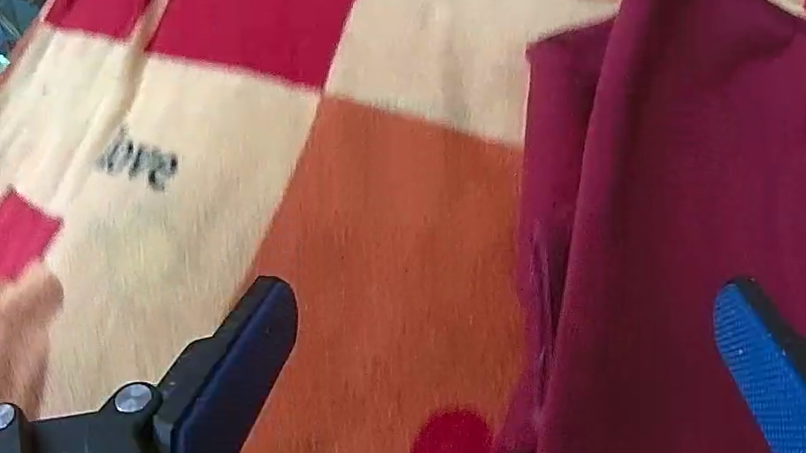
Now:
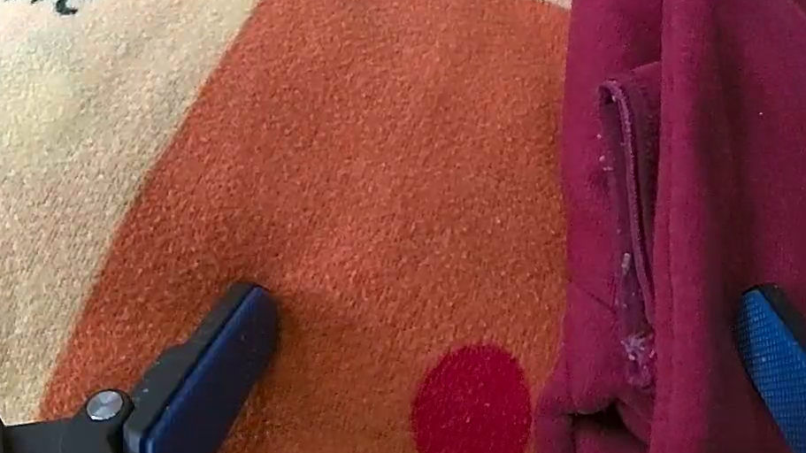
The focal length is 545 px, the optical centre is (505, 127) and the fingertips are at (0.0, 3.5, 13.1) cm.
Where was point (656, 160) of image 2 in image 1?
[565, 276]
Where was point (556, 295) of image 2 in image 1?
[514, 372]
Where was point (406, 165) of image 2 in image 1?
[405, 285]
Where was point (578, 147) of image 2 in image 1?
[524, 269]
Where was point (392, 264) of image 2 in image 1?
[396, 354]
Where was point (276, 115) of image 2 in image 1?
[313, 257]
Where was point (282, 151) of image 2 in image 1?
[319, 282]
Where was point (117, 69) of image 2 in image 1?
[200, 230]
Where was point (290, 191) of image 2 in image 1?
[325, 309]
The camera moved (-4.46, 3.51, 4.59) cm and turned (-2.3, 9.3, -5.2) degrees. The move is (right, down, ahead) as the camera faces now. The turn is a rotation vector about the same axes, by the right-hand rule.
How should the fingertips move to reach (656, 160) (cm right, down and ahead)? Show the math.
In image 1: (565, 276)
Lens distortion: small
With the camera's turn undone = (565, 276) rotated by (2.3, -9.3, 5.2) degrees = (464, 253)
Disparity in x = 464 − 656 = -192 px
Pixels from centre = 464 − 505 = -41 px
Depth = (focal length × move right − pixels from centre × move ahead) ÷ disparity = (545 × (-4.46) − (-41) × 4.59) ÷ (-192) = (-2430.7 − (-188.19)) ÷ (-192) = -2242.51 ÷ (-192) = 11.7 cm
Right of the camera = (x − centre x) × depth ÷ focal length = (656 − 505) × 11.7 ÷ 545 = 3.2 cm
Down from the camera = (y − centre y) × depth ÷ focal length = (160 − 127) × 11.7 ÷ 545 = 0.7 cm
Offset = (right, down, depth) − fingertips = (3.2, 0.7, 11.7) − (0.0, 3.5, 13.1) = (3.2, -2.8, -1.4) cm
Between the fingers? no
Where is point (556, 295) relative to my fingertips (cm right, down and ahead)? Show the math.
In image 1: (514, 372)
Lens distortion: large, but it mostly cancels out here
With the camera's turn undone = (514, 372) rotated by (2.3, -9.3, 5.2) degrees = (404, 345)
Disparity in x = 404 − 556 = -152 px
Pixels from centre = 404 − 505 = -101 px
Depth = (focal length × move right − pixels from centre × move ahead) ÷ disparity = (545 × (-4.46) − (-101) × 4.59) ÷ (-152) = (-2430.7 − (-463.59)) ÷ (-152) = -1967.11 ÷ (-152) = 12.9 cm
Right of the camera ≈ 1.3 cm
Down from the camera ≈ 4.2 cm
Offset = (right, down, depth) − fingertips = (1.3, 4.2, 12.9) − (0.0, 3.5, 13.1) = (1.3, 0.7, -0.2) cm
Between the fingers? yes
